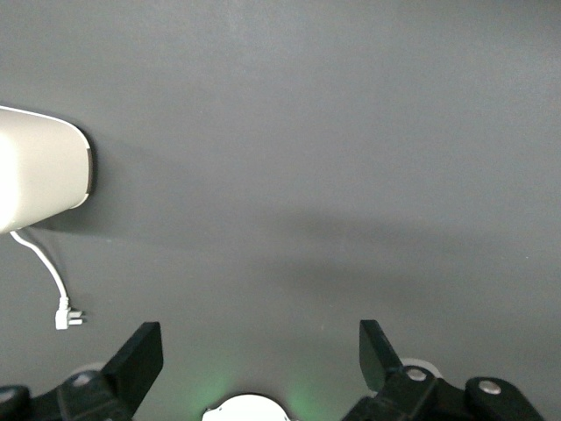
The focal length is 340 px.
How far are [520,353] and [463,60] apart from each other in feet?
1.67

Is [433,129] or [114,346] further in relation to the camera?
[114,346]

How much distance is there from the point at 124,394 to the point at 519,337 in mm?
683

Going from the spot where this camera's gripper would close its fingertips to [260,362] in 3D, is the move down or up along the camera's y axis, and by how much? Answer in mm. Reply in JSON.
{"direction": "down", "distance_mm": 210}

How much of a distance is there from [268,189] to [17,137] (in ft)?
1.05

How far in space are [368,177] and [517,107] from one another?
0.23 metres

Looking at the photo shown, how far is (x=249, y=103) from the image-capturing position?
1.618 ft

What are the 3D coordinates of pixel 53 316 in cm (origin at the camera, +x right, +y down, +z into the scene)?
(-41.2, 18.3, 60.5)

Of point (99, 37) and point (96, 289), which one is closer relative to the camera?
point (99, 37)

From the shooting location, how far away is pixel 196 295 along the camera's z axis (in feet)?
1.92

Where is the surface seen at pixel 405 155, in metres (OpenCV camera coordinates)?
(0.183, -0.088, 0.507)

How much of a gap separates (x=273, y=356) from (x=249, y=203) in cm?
28.8

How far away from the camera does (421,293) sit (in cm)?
57.1

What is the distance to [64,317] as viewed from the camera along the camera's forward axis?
0.59 metres

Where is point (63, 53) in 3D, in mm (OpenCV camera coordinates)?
(-314, -229, 481)

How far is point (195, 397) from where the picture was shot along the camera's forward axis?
0.65 metres

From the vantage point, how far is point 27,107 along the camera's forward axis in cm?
50.3

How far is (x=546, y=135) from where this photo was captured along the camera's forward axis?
49.3cm

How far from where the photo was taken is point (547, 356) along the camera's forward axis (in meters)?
0.60

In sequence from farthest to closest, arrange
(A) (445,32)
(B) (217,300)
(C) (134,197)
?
(B) (217,300) > (C) (134,197) > (A) (445,32)

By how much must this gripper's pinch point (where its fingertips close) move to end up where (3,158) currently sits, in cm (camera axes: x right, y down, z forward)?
(-29.0, -12.2, 19.6)

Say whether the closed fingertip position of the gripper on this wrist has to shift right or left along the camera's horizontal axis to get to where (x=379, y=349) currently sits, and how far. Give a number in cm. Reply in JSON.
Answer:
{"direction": "right", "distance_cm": 4.5}

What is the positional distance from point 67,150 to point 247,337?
0.41 metres

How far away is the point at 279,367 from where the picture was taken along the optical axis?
623 mm

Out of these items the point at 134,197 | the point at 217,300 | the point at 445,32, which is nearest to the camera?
the point at 445,32

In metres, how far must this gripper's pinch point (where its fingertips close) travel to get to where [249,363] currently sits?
0.51

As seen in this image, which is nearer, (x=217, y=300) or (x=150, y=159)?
(x=150, y=159)
